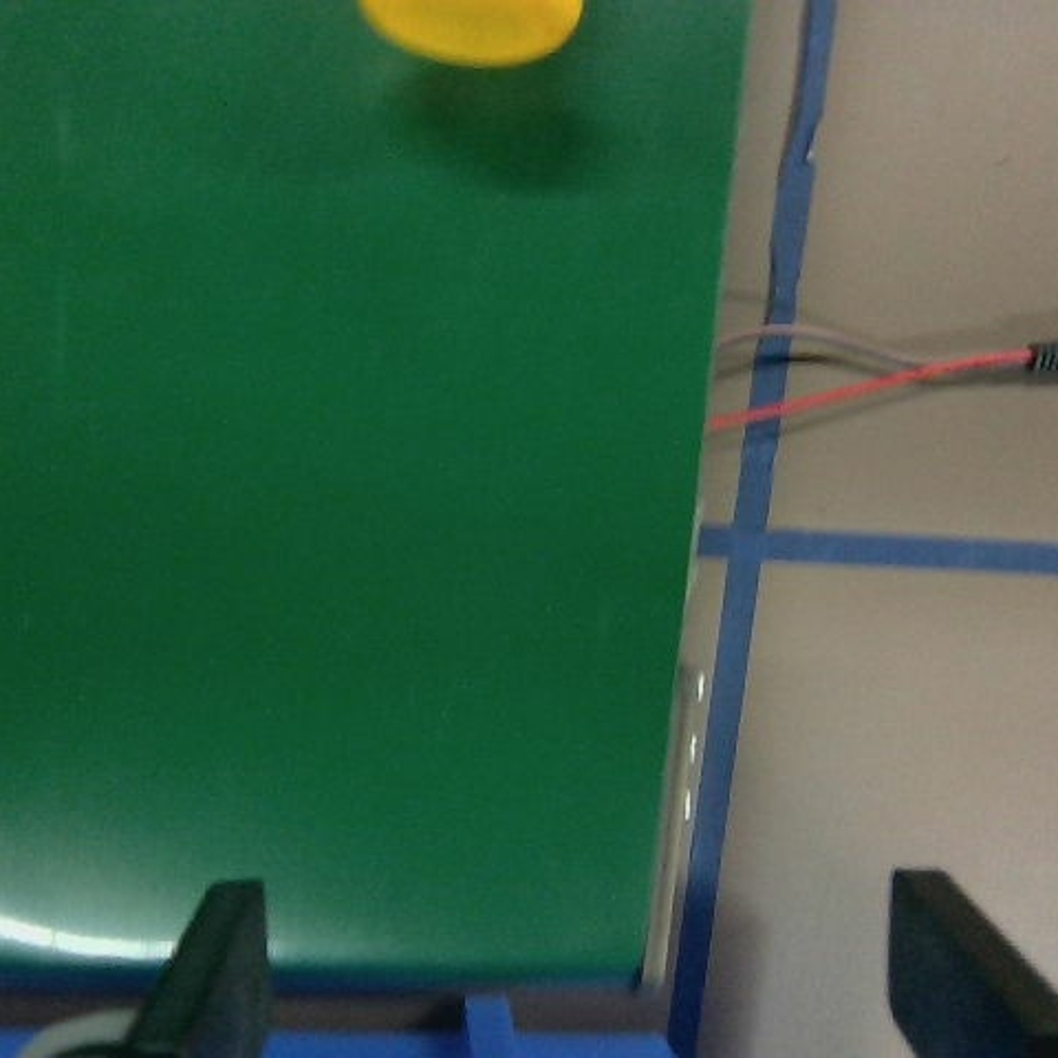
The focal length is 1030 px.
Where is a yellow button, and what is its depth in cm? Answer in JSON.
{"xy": [474, 45], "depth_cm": 18.5}
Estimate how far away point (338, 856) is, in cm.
22.4
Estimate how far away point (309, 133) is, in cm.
19.8
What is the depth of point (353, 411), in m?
0.208
